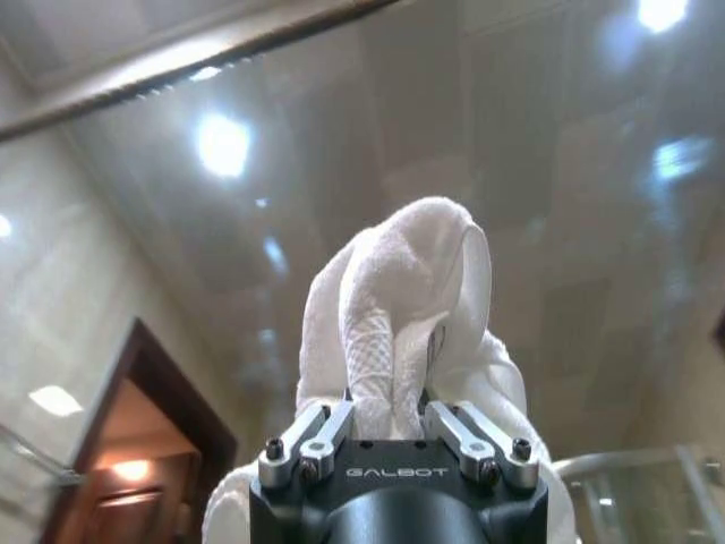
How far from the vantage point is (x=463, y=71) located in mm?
1057

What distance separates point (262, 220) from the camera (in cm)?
136.0

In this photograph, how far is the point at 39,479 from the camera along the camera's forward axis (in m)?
1.002

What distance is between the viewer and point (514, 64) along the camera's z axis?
1.042 meters

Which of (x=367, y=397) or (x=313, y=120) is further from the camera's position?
(x=313, y=120)

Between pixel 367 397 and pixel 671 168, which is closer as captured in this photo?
pixel 367 397

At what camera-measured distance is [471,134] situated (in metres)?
1.160

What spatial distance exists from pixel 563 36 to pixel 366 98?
55.7 cm

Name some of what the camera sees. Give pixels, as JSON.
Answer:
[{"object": "bunched towel", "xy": [395, 295]}]

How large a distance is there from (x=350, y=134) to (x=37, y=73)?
3.097 ft

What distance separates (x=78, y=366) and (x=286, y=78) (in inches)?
37.12

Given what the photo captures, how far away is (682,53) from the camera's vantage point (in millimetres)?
1023

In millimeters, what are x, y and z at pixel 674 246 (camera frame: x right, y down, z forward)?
(1168, -98, 1388)

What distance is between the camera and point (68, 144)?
1.217 meters

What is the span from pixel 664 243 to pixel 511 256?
22.15 inches

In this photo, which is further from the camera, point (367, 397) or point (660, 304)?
point (660, 304)

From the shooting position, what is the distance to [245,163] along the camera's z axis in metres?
1.231

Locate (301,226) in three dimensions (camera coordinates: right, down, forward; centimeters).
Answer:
(-24.0, -15.2, 136.8)
